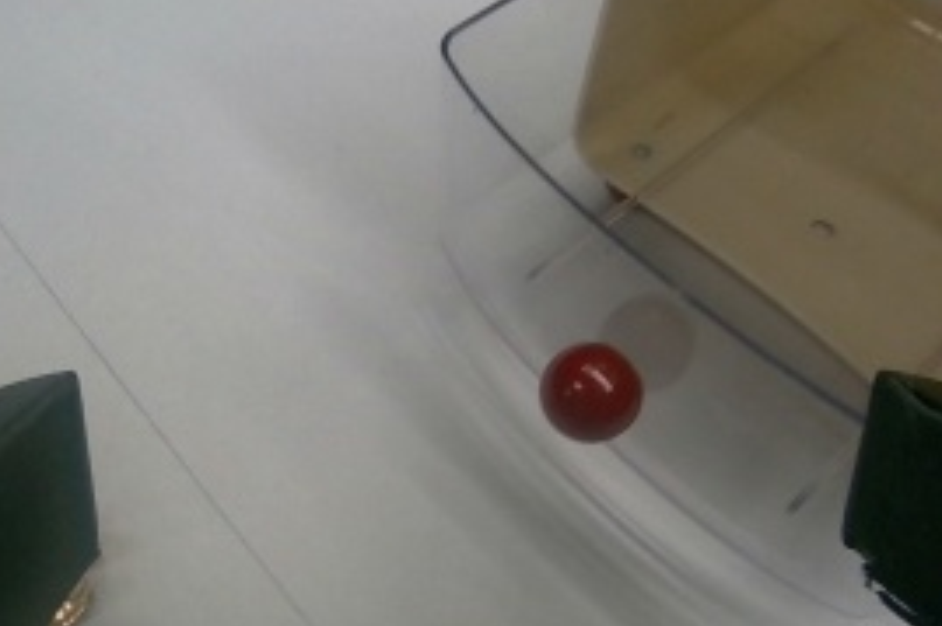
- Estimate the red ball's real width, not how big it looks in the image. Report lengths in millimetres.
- about 17 millimetres
